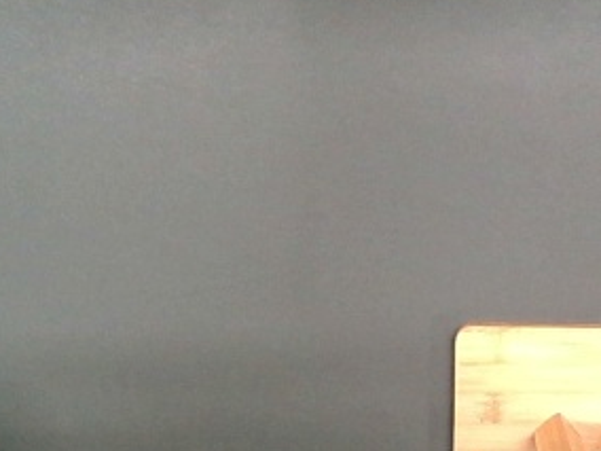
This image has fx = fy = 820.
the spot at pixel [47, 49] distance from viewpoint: 629 millimetres
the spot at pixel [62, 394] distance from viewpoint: 661 millimetres
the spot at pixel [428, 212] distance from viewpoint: 590 millimetres
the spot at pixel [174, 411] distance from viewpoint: 646 millimetres
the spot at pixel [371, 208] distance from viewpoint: 598 millimetres
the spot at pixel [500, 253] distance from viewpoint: 584 millimetres
